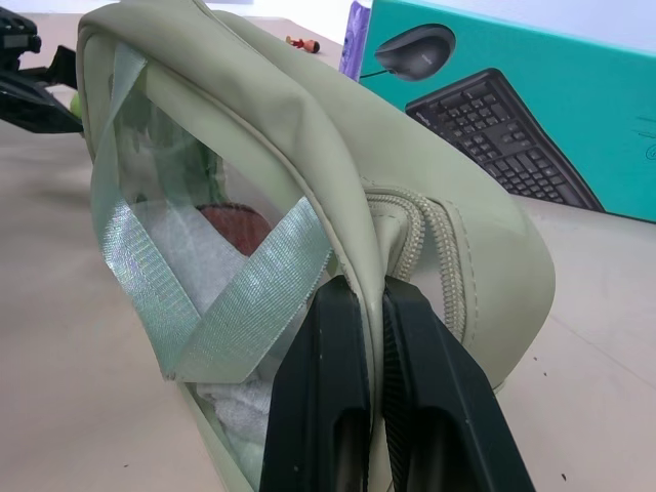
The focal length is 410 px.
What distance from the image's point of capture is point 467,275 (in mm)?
98

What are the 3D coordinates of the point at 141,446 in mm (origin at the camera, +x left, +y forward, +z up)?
(82, 181, -91)

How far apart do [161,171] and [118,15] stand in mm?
68

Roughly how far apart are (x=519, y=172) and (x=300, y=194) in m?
0.408

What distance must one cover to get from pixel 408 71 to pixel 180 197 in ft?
0.939

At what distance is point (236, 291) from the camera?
4.32 inches

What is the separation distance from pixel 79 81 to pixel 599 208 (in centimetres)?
50.5

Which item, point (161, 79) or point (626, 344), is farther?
point (626, 344)

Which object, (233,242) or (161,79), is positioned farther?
(233,242)

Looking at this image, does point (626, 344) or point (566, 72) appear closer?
point (626, 344)

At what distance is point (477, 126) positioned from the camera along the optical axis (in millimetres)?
415

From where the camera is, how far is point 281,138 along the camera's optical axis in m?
0.108

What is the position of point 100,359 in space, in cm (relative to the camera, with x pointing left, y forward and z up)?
(11.8, 21.2, -6.0)

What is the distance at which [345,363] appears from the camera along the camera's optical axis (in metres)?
0.064

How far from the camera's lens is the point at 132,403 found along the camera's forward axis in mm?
197

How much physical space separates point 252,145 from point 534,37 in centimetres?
36.3

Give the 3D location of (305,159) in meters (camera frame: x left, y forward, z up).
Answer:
(0.004, 0.101, 0.021)

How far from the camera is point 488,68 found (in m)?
0.382

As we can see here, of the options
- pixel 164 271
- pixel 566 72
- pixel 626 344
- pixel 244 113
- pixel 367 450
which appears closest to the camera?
pixel 367 450

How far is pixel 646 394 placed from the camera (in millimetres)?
262

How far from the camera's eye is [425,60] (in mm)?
383

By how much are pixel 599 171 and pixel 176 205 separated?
0.441 m

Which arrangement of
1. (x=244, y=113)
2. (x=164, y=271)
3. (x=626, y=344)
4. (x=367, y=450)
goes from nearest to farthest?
(x=367, y=450), (x=244, y=113), (x=164, y=271), (x=626, y=344)
